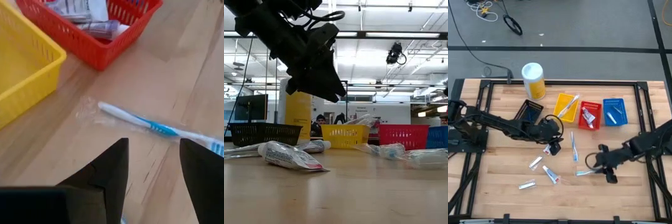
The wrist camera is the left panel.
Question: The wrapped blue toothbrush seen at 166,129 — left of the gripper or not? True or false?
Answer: false

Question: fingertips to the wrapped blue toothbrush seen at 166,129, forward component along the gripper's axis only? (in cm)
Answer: Looks like 10cm.

